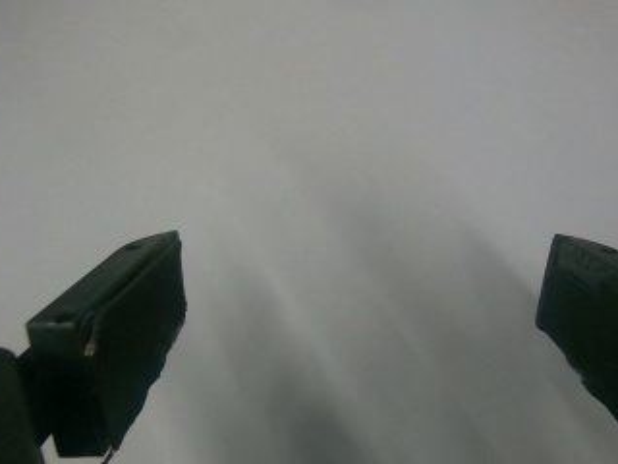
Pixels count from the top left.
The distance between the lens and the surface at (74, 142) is 18.0 cm.
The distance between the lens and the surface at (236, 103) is 18.9 cm.
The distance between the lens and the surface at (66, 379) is 6.2 cm.
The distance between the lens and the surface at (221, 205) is 16.3 cm.
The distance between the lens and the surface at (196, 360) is 13.5 cm.
